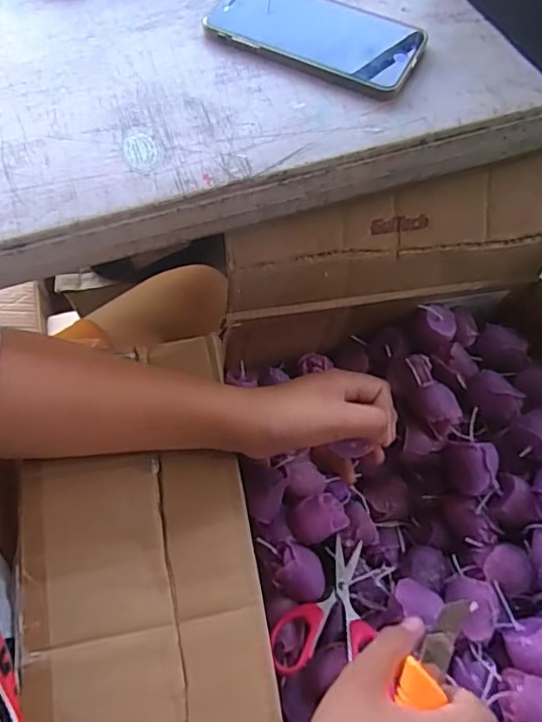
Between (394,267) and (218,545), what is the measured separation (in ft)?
0.84

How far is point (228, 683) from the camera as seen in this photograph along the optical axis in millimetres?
389

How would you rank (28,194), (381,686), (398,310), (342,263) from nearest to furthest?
(28,194) → (381,686) → (342,263) → (398,310)

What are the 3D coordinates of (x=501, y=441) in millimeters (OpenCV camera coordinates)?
(192, 57, 511)

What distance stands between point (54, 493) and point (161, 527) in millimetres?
79

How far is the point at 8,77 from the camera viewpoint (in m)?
0.35

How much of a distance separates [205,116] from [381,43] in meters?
0.14

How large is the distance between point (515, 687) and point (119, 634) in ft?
0.90

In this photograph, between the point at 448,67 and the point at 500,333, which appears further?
the point at 500,333

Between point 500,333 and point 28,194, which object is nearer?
point 28,194

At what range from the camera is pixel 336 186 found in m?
0.37

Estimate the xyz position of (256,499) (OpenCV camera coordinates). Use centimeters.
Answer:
(-1.5, 10.1, 47.5)

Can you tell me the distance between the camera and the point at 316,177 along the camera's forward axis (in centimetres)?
35.7

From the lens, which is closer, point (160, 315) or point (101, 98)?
point (101, 98)

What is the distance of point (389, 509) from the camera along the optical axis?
20.76 inches

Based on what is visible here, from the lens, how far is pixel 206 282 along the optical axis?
0.56m

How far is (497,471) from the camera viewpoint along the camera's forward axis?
49.7cm

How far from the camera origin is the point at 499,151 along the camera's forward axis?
0.40 meters

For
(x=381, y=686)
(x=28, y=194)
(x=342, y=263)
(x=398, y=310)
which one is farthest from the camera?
(x=398, y=310)

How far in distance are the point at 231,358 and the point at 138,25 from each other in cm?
30.1

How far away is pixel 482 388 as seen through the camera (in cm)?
51.3

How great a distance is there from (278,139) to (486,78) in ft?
0.53

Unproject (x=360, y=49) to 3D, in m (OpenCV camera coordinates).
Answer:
(0.066, -0.233, 0.376)
